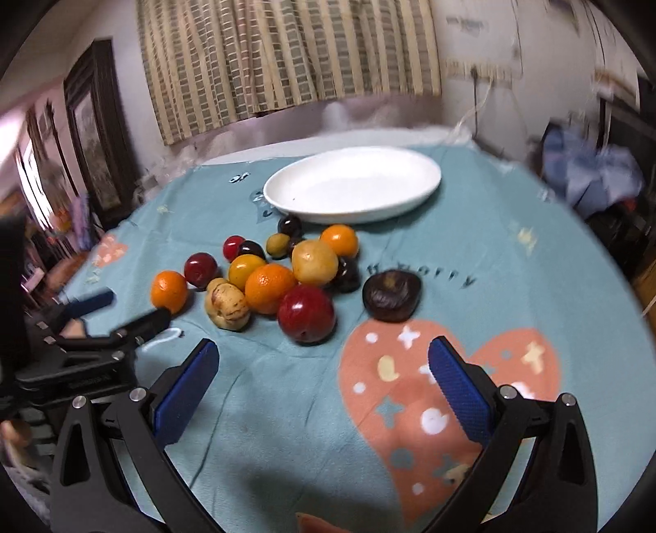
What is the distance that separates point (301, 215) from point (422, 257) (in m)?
0.140

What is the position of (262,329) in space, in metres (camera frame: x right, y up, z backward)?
(-0.052, -0.051, -0.201)

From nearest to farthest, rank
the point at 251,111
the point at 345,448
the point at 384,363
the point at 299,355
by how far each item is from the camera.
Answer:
the point at 345,448 < the point at 384,363 < the point at 299,355 < the point at 251,111

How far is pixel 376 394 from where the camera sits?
0.453 feet

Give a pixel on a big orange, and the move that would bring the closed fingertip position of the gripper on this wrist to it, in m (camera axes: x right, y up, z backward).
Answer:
(168,290), offset (-0.155, 0.014, -0.085)

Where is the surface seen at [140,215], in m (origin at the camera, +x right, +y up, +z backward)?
(-0.452, 0.129, -0.488)

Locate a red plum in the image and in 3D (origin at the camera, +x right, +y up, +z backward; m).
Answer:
[306, 314], at (-0.012, -0.031, -0.167)

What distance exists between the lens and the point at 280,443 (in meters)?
0.121

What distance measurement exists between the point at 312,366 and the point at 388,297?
0.074m

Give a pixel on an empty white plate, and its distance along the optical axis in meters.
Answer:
(353, 185), 0.375 meters

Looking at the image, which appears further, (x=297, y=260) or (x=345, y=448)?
(x=297, y=260)

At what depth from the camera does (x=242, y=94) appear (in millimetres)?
866

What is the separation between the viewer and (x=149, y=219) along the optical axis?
1.459 ft

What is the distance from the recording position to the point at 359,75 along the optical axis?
809mm

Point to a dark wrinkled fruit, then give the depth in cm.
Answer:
(392, 295), 17.8 cm

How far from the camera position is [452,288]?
190mm

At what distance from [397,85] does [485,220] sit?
2.785 feet

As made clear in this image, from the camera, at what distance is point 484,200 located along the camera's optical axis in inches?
10.14

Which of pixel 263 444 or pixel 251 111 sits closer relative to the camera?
pixel 263 444

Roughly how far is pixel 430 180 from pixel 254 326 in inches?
11.56

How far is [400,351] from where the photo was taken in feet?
0.521
